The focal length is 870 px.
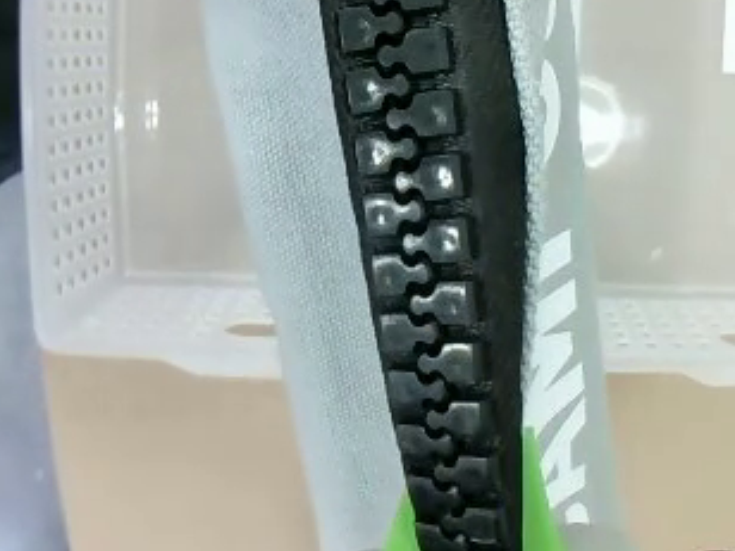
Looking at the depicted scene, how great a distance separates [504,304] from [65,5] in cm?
30.1

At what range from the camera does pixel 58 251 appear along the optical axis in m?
0.359

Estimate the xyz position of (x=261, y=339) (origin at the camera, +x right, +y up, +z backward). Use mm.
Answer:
(-44, -26, -354)

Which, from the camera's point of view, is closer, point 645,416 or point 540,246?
point 540,246

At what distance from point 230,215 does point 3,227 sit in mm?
1080

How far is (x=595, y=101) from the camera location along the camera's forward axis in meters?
0.380

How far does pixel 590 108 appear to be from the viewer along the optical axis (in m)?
0.381

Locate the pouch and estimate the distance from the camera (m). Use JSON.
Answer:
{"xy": [287, 256], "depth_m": 0.141}

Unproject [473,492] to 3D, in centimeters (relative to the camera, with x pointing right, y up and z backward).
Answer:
(1.4, -2.9, -11.4)

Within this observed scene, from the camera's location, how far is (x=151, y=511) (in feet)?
1.499

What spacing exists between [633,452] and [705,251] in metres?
0.110

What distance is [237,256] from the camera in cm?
41.3

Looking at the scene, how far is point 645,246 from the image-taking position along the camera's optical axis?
1.293ft

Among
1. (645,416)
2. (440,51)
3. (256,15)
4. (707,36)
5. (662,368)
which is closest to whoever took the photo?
(440,51)

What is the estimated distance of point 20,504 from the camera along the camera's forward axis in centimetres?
147.9

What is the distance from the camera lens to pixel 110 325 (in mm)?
367

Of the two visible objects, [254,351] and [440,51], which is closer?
[440,51]

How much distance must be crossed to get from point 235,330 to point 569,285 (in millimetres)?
243
